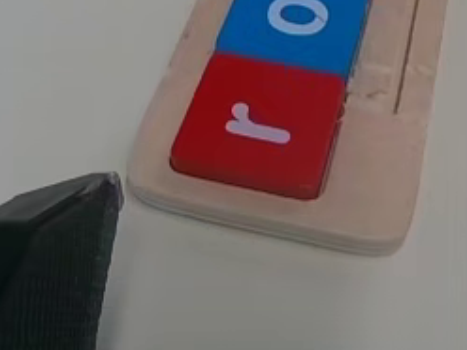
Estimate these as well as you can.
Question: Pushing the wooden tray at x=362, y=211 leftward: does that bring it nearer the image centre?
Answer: yes

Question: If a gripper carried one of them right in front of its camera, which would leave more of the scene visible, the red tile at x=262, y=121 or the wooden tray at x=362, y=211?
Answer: the red tile

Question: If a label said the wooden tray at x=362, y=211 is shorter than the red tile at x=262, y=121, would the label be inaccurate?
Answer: yes

